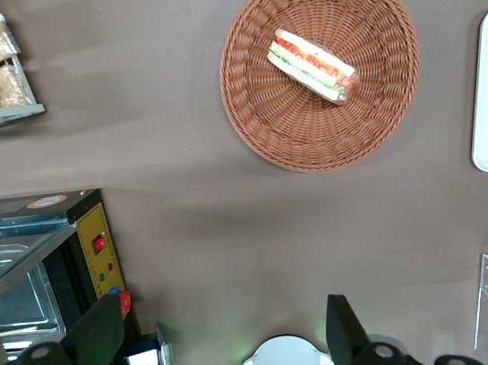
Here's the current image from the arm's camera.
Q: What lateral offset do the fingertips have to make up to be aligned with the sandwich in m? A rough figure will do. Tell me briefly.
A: About 0.10m right.
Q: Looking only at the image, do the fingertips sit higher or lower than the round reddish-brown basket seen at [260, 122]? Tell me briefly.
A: The fingertips are lower in the image.
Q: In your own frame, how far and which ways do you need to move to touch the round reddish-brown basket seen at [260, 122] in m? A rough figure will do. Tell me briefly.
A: 0.03m right, 0.09m up and 0.43m forward to get there.
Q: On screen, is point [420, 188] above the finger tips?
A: Yes.
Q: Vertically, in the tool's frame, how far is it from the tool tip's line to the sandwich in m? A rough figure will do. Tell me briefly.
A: 0.16m up relative to the gripper axis.
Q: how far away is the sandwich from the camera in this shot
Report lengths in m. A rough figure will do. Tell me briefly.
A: About 0.47m.
